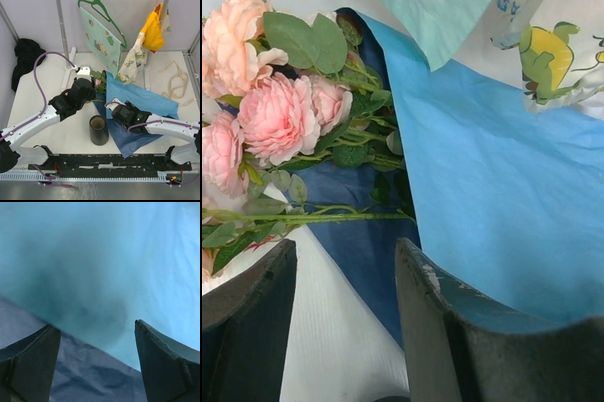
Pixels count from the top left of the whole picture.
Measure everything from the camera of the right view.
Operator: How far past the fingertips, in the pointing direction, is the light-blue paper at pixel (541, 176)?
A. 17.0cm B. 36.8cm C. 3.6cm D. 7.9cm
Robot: A.
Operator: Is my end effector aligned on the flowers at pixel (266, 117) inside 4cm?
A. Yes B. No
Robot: B.
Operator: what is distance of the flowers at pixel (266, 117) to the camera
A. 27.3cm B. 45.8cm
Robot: A.
